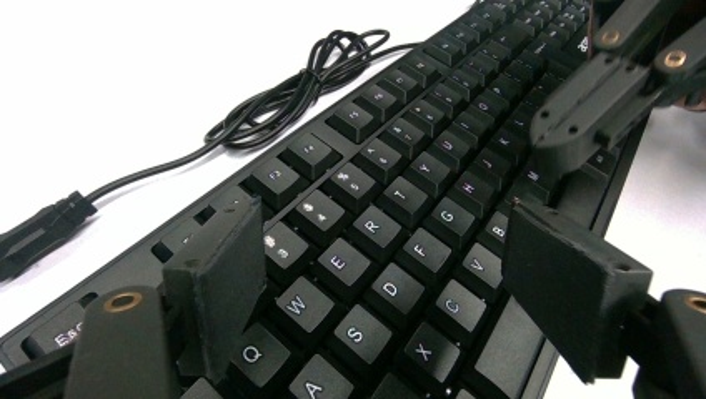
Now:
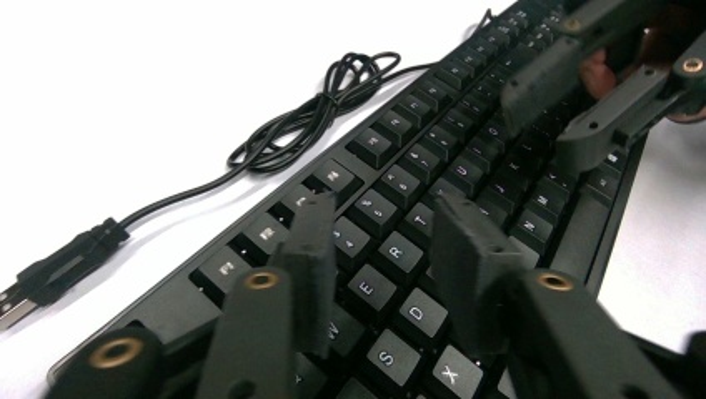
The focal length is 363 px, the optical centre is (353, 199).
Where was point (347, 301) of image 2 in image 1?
[318, 277]
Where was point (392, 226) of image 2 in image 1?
[369, 200]
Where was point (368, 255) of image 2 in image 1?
[342, 228]
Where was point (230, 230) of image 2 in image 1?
[199, 202]
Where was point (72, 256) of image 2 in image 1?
[33, 230]
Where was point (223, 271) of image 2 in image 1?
[187, 244]
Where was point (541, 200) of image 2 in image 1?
[532, 175]
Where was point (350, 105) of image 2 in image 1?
[337, 82]
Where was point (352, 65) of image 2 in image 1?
[338, 43]
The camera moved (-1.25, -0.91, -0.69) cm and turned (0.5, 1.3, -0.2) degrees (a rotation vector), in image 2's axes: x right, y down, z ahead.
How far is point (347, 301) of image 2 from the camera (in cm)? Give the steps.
In image 1: (318, 277)
Lens distortion: small
Without the rotation = (318, 277) rotated by (-0.5, -1.3, 0.2) degrees = (309, 280)
Disparity in x = 309 - 347 = -38 px
Pixels from centre = 309 - 353 = -44 px
Depth = (focal length * move right - pixels from centre * move ahead) / disparity = (363 * (-1.25) - (-44) * (-0.69)) / (-38) = (-453.75 - 30.36) / (-38) = -484.11 / (-38) = 12.7 cm
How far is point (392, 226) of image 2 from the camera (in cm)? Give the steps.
In image 1: (369, 200)
Lens distortion: small
Without the rotation = (369, 200) rotated by (-0.5, -1.3, 0.2) degrees = (361, 203)
Disparity in x = 361 - 392 = -31 px
Pixels from centre = 361 - 353 = 8 px
Depth = (focal length * move right - pixels from centre * move ahead) / disparity = (363 * (-1.25) - 8 * (-0.69)) / (-31) = (-453.75 - (-5.52)) / (-31) = -448.23 / (-31) = 14.5 cm
